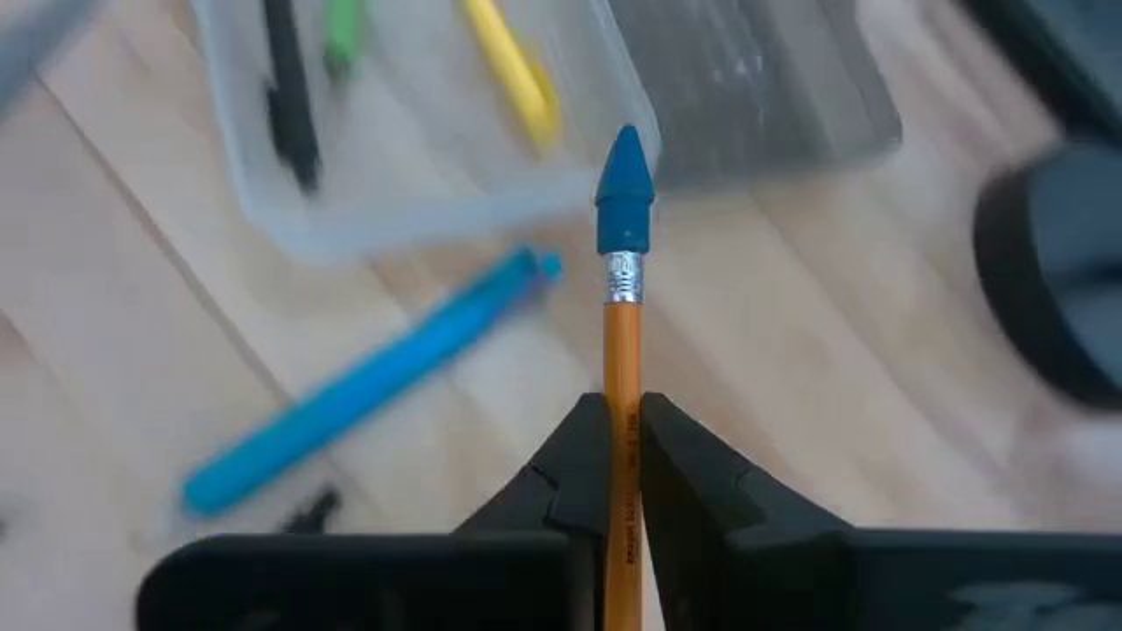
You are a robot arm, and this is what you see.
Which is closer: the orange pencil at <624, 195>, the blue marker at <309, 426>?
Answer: orange pencil
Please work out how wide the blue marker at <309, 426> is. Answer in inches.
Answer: 0.5
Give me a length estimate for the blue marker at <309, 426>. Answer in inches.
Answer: 5.3
